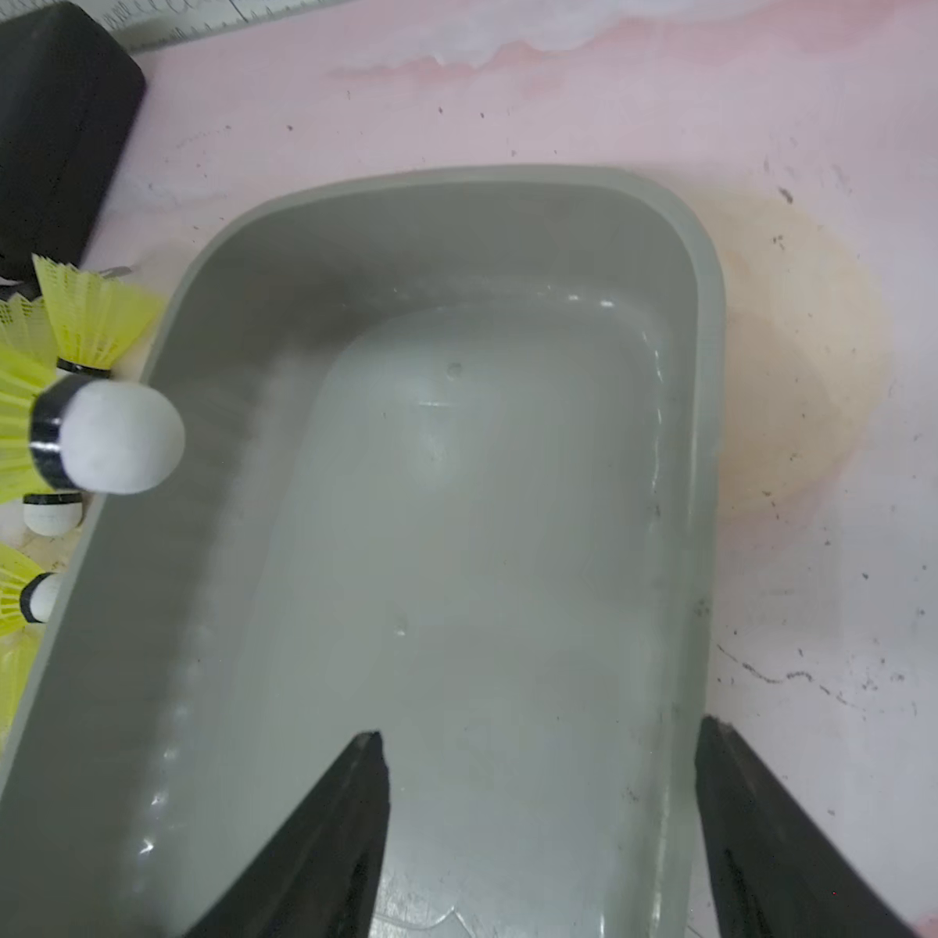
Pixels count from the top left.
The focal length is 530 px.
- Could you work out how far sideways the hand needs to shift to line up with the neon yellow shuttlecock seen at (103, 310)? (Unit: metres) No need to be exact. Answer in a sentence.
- To line the gripper up with the neon yellow shuttlecock seen at (103, 310), it needs to move 0.27 metres left.
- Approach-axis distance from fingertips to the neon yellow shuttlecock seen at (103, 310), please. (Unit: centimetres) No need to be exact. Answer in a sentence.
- Along where the gripper points, the separation between its tips and the neon yellow shuttlecock seen at (103, 310) is 26 centimetres.
